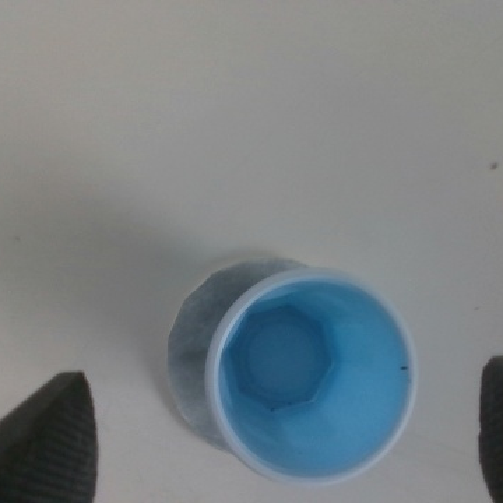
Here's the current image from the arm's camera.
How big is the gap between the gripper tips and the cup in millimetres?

about 163 millimetres

